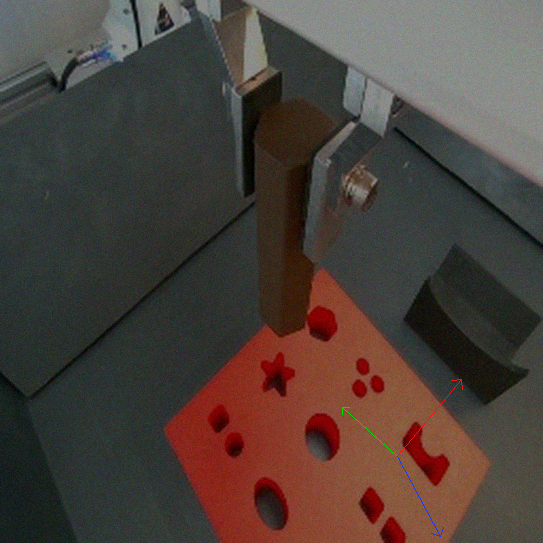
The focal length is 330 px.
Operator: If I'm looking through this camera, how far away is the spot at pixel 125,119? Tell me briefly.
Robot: Approximately 37.7 cm.
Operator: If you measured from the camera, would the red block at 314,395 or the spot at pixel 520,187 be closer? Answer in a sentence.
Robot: The nearer one is the red block at 314,395.
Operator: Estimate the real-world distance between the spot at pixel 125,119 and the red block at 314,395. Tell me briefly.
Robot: 31.2 cm or so.
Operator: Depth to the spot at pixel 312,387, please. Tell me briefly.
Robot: Depth: 35.3 cm.
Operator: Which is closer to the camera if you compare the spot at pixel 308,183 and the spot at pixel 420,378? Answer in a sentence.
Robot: It's the spot at pixel 308,183.
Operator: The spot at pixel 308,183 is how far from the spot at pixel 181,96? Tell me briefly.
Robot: approx 33.7 cm
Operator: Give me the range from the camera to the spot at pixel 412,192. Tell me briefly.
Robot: 54.1 cm or so.
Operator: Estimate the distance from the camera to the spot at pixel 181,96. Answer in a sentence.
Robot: Its depth is about 40.8 cm.
